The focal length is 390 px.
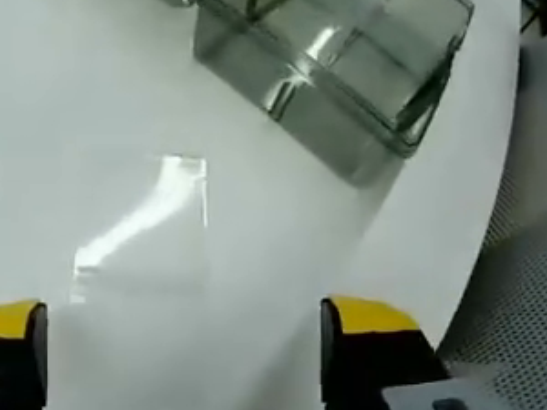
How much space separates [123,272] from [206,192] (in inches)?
1.93

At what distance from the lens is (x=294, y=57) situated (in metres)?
0.145

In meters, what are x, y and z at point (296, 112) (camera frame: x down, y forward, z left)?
(-0.041, 0.169, -0.011)

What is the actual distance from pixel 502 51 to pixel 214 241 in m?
0.316

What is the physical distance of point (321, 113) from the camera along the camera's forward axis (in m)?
0.159

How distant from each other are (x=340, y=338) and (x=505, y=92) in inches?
10.80

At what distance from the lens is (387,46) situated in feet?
0.770

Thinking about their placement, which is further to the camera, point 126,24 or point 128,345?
point 126,24

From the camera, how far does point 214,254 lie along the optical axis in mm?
154

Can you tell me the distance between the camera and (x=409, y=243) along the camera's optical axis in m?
0.186

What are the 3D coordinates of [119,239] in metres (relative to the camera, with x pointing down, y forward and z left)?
(0.015, 0.143, 0.060)

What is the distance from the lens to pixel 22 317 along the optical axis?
0.281 feet

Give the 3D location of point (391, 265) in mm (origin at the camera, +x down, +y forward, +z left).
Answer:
(30, 178, -57)

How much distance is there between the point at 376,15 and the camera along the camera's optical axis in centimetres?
24.5

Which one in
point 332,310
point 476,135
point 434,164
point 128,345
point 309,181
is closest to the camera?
point 332,310

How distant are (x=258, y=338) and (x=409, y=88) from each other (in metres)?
0.172

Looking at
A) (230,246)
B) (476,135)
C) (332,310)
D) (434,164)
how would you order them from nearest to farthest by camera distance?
(332,310), (230,246), (434,164), (476,135)

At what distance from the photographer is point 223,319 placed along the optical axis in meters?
0.146

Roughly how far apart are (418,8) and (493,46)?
0.371 ft

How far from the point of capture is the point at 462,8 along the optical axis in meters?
0.214

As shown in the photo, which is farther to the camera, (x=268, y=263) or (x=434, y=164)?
(x=434, y=164)

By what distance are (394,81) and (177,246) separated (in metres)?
0.164

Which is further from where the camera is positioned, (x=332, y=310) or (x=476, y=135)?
(x=476, y=135)
